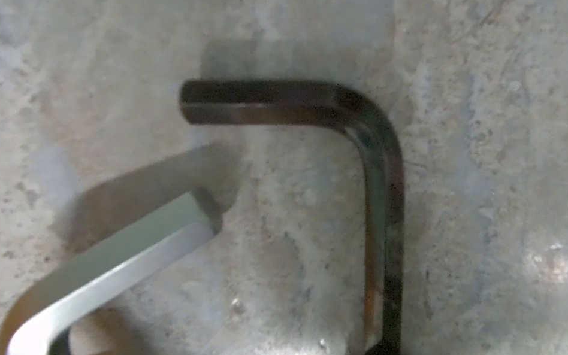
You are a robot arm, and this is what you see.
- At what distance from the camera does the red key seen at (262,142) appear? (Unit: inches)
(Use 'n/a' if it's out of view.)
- n/a
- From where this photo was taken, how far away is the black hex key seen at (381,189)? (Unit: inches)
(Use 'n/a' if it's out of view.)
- roughly 3 inches
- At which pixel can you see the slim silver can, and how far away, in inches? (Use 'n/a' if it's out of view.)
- n/a
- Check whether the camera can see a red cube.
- no
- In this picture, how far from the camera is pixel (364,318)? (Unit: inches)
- roughly 4 inches
